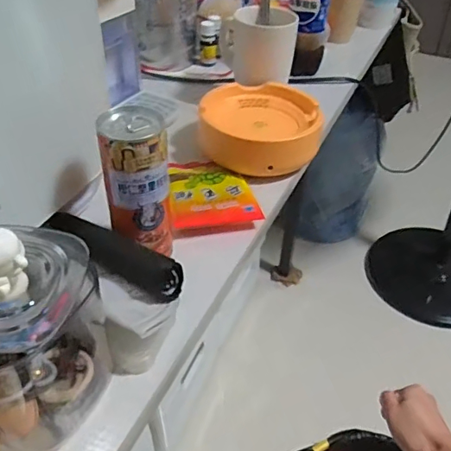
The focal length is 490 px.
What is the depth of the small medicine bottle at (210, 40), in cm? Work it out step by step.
Opposite edges: (210, 17), (208, 65)
True size ≈ 7.4 cm
Apparent size = sqrt((210 - 208)^2 + (65 - 17)^2) = 48 px
Distance = focal length * true size / apparent size = 490 * 7.4 / 48 = 75.5 cm
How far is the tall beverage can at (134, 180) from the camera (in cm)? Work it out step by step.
Opposite edges: (134, 105), (145, 246)
True size ≈ 11.7 cm
Apparent size = sqrt((145 - 134)^2 + (246 - 105)^2) = 141 px
Distance = focal length * true size / apparent size = 490 * 11.7 / 141 = 40.7 cm
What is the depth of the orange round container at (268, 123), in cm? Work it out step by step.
Opposite edges: (198, 129), (323, 129)
True size ≈ 14.4 cm
Apparent size = 323 - 198 = 125 px
Distance = focal length * true size / apparent size = 490 * 14.4 / 125 = 56.4 cm
